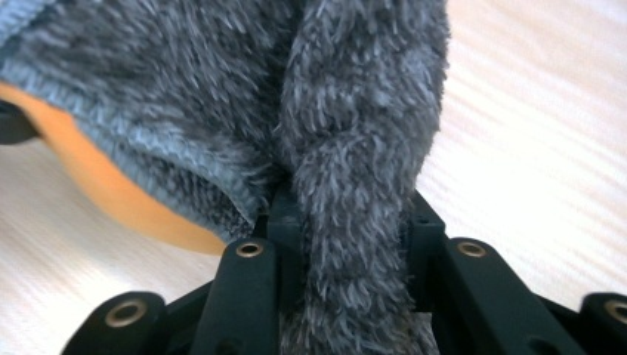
- Estimate depth: the surface at (178, 191).
- 9.3 centimeters
- At what distance from the camera does the grey fuzzy sock @ (244, 111) appear?
- 9.3 centimeters
- Need the camera-distance difference: the surface at (611, 190) minus the surface at (389, 70).
- 10.8 centimeters
- Find which of the surface at (36, 216) and the surface at (361, 49) lies farther from the camera.
- the surface at (36, 216)
- Along the viewing direction, how far away is the surface at (123, 86)?
- 7.9 centimeters
